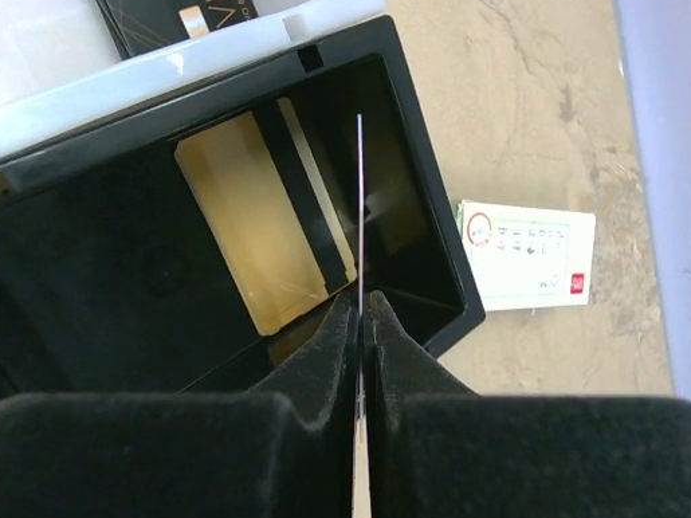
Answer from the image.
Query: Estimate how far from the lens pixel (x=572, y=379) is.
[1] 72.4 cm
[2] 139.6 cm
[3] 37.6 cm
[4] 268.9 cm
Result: [3]
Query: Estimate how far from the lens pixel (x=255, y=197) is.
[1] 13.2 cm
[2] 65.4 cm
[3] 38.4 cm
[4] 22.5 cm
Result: [4]
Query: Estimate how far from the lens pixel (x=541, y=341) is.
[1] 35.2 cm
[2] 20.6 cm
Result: [1]
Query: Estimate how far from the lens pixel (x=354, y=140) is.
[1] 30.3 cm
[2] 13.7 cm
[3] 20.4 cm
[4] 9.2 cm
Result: [3]
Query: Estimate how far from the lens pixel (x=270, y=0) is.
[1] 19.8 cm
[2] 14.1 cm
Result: [1]
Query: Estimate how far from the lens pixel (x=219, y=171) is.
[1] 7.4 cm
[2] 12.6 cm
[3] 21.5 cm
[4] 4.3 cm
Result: [3]
